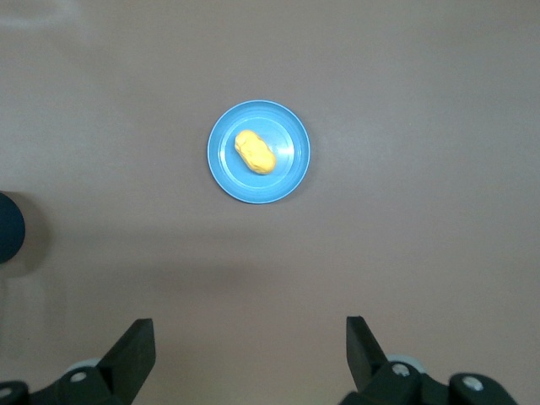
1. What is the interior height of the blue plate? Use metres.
0.014 meters
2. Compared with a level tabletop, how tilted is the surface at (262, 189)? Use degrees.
16°
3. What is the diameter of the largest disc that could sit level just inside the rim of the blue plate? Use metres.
0.182 meters
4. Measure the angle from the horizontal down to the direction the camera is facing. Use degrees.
86°
